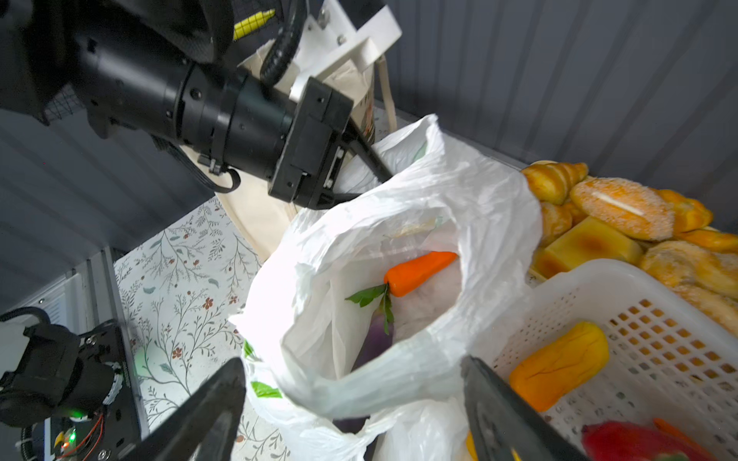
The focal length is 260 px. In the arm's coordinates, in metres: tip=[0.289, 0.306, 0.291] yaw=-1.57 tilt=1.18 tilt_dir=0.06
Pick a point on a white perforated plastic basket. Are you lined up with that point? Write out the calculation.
White perforated plastic basket: at (599, 267)
Going straight down, the gripper lands at: (388, 432)
Error right in the image ≈ 0.238 m
Error up in the image ≈ 0.119 m
Image right, in the arm's axes = (cos(yaw), sin(yaw)) = (cos(-1.57), sin(-1.57)) = (0.001, -1.000)
Image up, in the arm's axes = (-sin(yaw), cos(yaw)) = (1.000, 0.001)
Move = error right × image right + error up × image up = 0.238 × (0.001, -1.000) + 0.119 × (1.000, 0.001) = (0.119, -0.238) m
Target = tip + move = (0.289, 0.306) + (0.119, -0.238) = (0.408, 0.068) m
Length of the move = √(0.119² + (-0.238)²) = 0.266 m
Lined up (within 0.02 m)? 0.266 ≥ 0.02, so no
